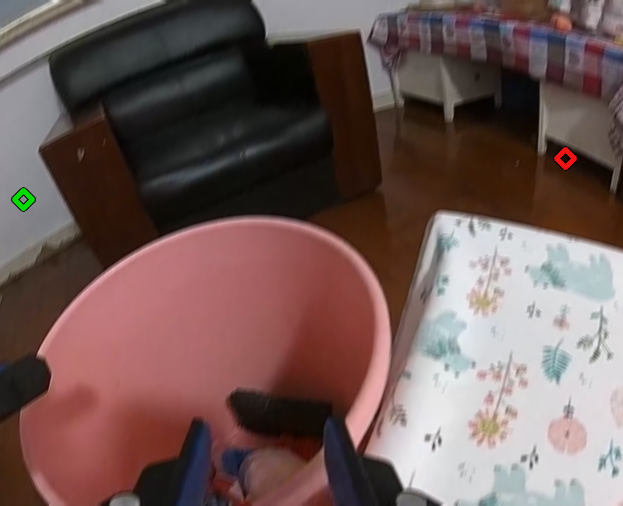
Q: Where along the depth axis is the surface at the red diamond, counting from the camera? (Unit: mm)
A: About 1371 millimeters
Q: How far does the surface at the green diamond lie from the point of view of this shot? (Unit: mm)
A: About 1367 millimeters
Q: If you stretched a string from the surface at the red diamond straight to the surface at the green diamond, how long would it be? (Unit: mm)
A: About 2243 millimeters
